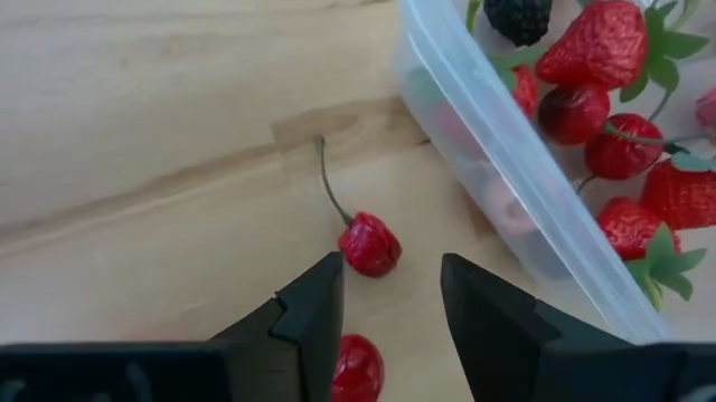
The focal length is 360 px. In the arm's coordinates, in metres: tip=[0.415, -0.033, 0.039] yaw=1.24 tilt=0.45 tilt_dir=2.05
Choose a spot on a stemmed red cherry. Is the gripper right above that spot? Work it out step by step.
Stemmed red cherry: at (369, 245)
Going straight down, the gripper lands at: (369, 256)
Gap right in the picture ≈ 0.000 m
Gap up in the picture ≈ 0.004 m
Picture right, in the arm's axes = (cos(yaw), sin(yaw)) = (cos(1.24), sin(1.24)) = (0.325, 0.946)
Picture up, in the arm's axes = (-sin(yaw), cos(yaw)) = (-0.946, 0.325)
Move = gap right × picture right + gap up × picture up = 0.000 × (0.325, 0.946) + 0.004 × (-0.946, 0.325) = (-0.004, 0.001) m
New position = tip + move = (0.415, -0.033) + (-0.004, 0.001) = (0.411, -0.032) m
Distance to move = √((-0.004)² + 0.001²) = 0.004 m
Lined up (within 0.02 m)? 0.004 < 0.02, so yes
